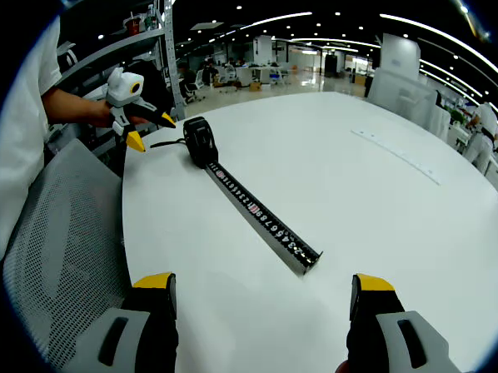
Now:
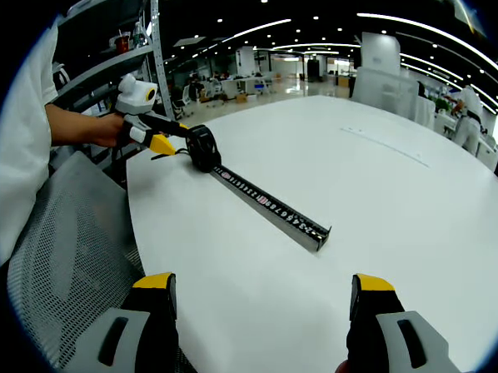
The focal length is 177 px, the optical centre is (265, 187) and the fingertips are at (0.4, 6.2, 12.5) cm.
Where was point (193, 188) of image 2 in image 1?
[187, 183]
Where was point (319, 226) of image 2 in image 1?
[310, 249]
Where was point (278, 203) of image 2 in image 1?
[270, 215]
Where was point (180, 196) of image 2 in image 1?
[172, 192]
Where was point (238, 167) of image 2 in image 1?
[235, 164]
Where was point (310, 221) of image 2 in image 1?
[301, 240]
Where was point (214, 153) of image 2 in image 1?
[211, 148]
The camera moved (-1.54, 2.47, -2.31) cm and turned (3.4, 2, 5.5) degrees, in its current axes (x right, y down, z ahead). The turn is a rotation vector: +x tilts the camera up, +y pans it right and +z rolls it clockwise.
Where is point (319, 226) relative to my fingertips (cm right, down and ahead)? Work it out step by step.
Match in image 1: (310, 249)
Lens distortion: small
With the camera's turn undone = (310, 249) rotated by (-3.4, -2, -5.5) degrees = (311, 256)
Parallax in y = 256 - 226 = 30 px
Pixels from centre = 256 - 187 = 69 px
Depth = (focal length · move down - pixels from centre · move ahead) / parallax = (177 · 2.47 - 69 · (-2.31)) / 30 = (437.19 - (-159.39)) / 30 = 596.58 / 30 = 19.9 cm
Right of the camera ≈ 6.5 cm
Down from the camera ≈ 4.7 cm
From the fingertips = (right, down, depth) - fingertips = (6.5, 4.7, 19.9) - (0.4, 6.2, 12.5) = (6.1, -1.5, 7.4) cm
Would closing now pinch that exact spot? no
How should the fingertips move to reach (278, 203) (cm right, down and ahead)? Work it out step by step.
Match in image 1: (270, 215)
Lens distortion: small
With the camera's turn undone = (270, 215) rotated by (-3.4, -2, -5.5) degrees = (267, 226)
Parallax in y = 226 - 203 = 23 px
Pixels from centre = 226 - 187 = 39 px
Depth = (focal length · move down - pixels from centre · move ahead) / parallax = (177 · 2.47 - 39 · (-2.31)) / 23 = (437.19 - (-90.09)) / 23 = 527.28 / 23 = 22.9 cm
Right of the camera = (x - centre x) · depth / focal length = (278 - 265) · 22.9 / 177 = 1.7 cm
Down from the camera = (y - centre y) · depth / focal length = (203 - 187) · 22.9 / 177 = 2.1 cm
From the fingertips = (right, down, depth) - fingertips = (1.7, 2.1, 22.9) - (0.4, 6.2, 12.5) = (1.3, -4.1, 10.4) cm
Would closing now pinch that exact spot? no
